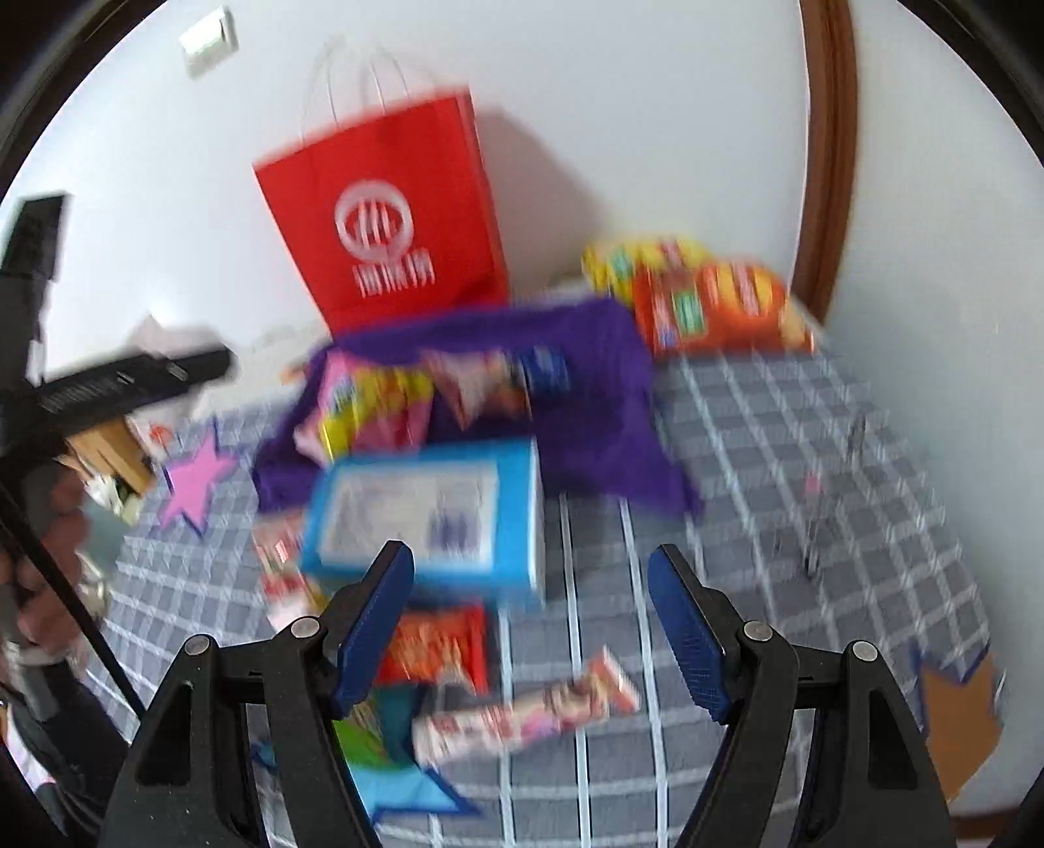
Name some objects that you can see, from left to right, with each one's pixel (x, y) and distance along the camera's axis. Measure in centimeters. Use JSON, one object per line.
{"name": "pink paper star", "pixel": [192, 481], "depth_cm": 36.1}
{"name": "red snack packet", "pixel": [289, 596], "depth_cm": 24.3}
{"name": "green snack packet", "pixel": [360, 741], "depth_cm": 16.1}
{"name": "red paper bag", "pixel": [385, 217], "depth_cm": 33.9}
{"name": "red snack packet", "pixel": [447, 647], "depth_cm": 21.4}
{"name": "blue and white box", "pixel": [469, 514], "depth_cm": 22.4}
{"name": "purple cloth", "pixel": [600, 437], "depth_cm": 31.5}
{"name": "pink snack stick package", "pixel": [603, 688], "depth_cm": 19.5}
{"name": "yellow snack bag", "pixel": [611, 268], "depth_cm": 41.2}
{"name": "orange snack bag", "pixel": [710, 307], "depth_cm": 34.7}

